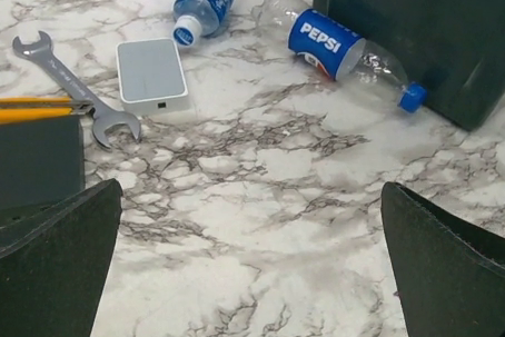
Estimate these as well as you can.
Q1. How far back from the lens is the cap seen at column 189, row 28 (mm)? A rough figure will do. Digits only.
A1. 507

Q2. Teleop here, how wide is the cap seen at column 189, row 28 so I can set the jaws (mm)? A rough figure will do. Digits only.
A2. 31

